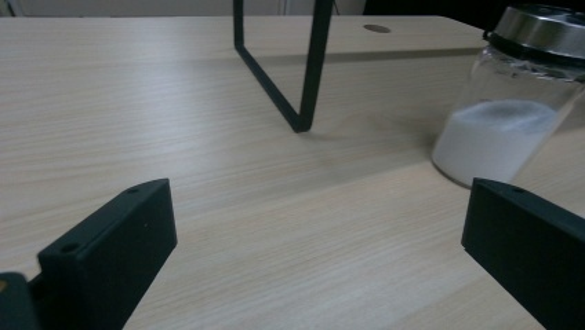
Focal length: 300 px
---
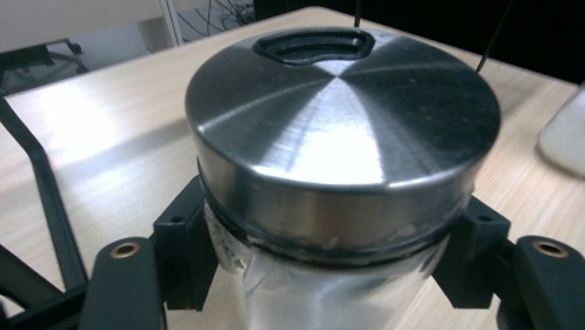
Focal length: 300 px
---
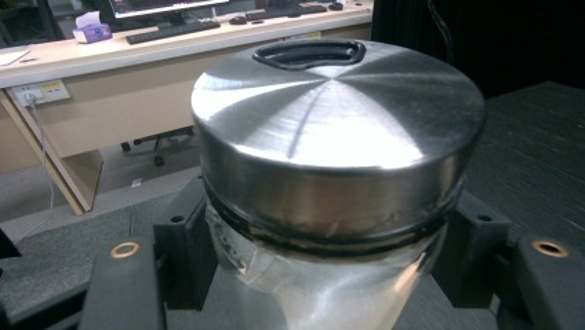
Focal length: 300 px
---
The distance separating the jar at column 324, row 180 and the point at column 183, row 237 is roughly 4.1 centimeters.
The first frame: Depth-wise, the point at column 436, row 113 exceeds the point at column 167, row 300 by 19.6 centimeters.
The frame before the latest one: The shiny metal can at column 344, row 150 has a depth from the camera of 5.3 centimeters.
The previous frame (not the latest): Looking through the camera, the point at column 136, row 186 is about 30.1 centimeters away.
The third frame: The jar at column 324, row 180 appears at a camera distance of 4.9 centimeters.
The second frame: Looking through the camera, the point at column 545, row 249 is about 6.5 centimeters away.
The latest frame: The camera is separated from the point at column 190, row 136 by 210.2 centimeters.
